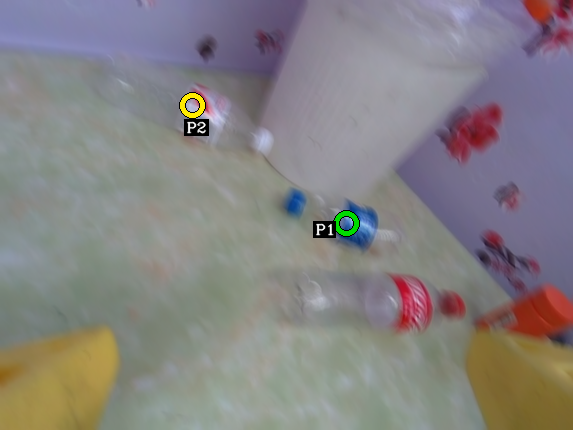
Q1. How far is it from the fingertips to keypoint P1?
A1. The gap between the jaw tips and keypoint P1 is about 35.3 cm.

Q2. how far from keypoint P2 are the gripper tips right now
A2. Keypoint P2 is located 40.4 cm from the end effector's fingertips.

